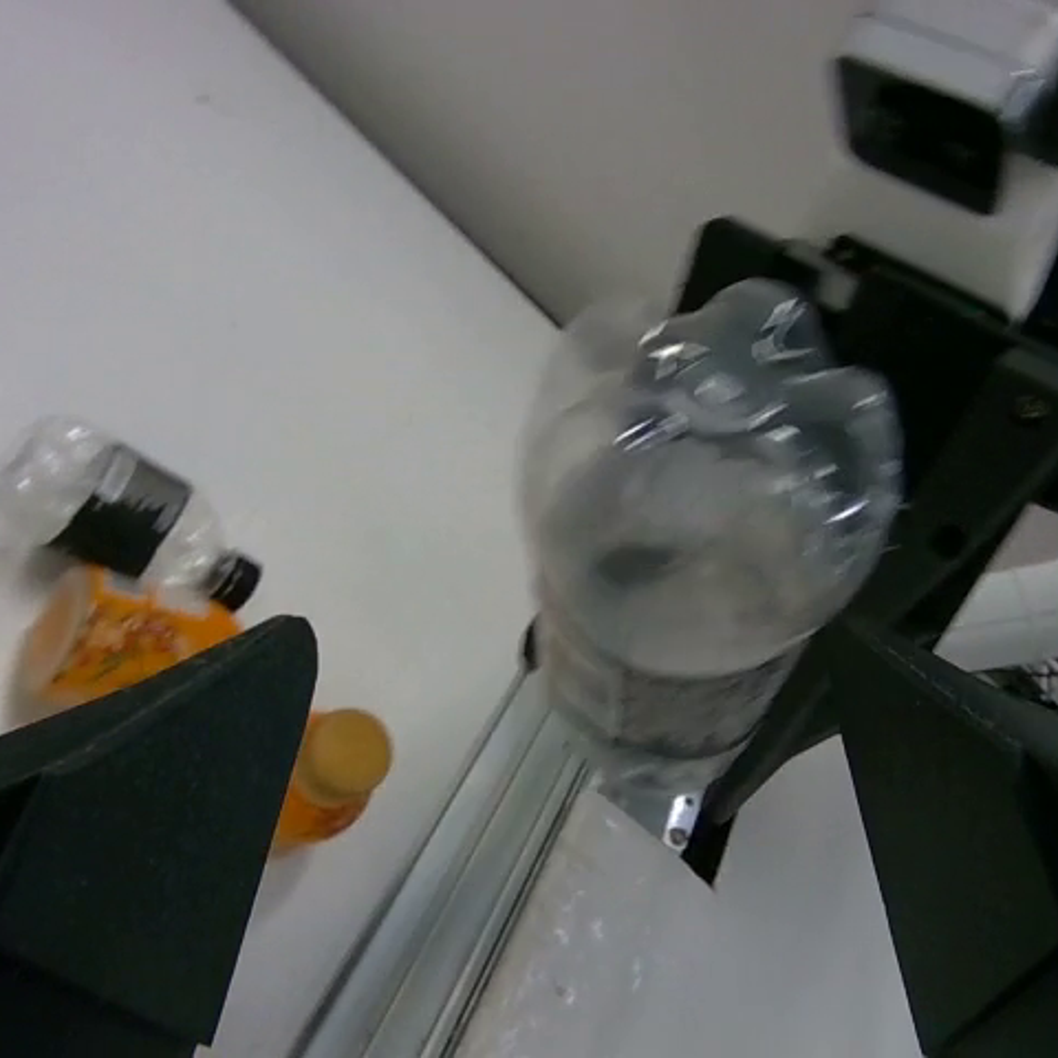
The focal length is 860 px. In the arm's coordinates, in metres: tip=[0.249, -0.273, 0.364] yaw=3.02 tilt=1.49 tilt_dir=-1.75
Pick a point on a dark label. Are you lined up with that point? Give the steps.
Dark label: at (135, 505)
Going straight down, the gripper lands at: (128, 931)
Gap right in the picture ≈ -0.061 m
Gap up in the picture ≈ 0.183 m
Picture right, in the arm's axes = (cos(yaw), sin(yaw)) = (cos(3.02), sin(3.02)) = (-0.993, 0.121)
Picture up, in the arm's axes = (-sin(yaw), cos(yaw)) = (-0.121, -0.993)
Move = gap right × picture right + gap up × picture up = -0.061 × (-0.993, 0.121) + 0.183 × (-0.121, -0.993) = (0.038, -0.189) m
Goal = tip + move = (0.249, -0.273) + (0.038, -0.189) = (0.287, -0.462) m
Distance to move = √(0.038² + (-0.189)²) = 0.193 m
Lined up (within 0.02 m)? 0.193 ≥ 0.02, so no
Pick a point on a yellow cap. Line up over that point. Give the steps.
Yellow cap: at (344, 761)
Going straight down, the gripper lands at: (128, 931)
Gap right in the picture ≈ 0.048 m
Gap up in the picture ≈ 0.058 m
Picture right, in the arm's axes = (cos(yaw), sin(yaw)) = (cos(3.02), sin(3.02)) = (-0.993, 0.121)
Picture up, in the arm's axes = (-sin(yaw), cos(yaw)) = (-0.121, -0.993)
Move = gap right × picture right + gap up × picture up = 0.048 × (-0.993, 0.121) + 0.058 × (-0.121, -0.993) = (-0.055, -0.052) m
Goal = tip + move = (0.249, -0.273) + (-0.055, -0.052) = (0.194, -0.325) m
Distance to move = √((-0.055)² + (-0.052)²) = 0.076 m
Already lined up (within 0.02 m)? 0.076 ≥ 0.02, so no
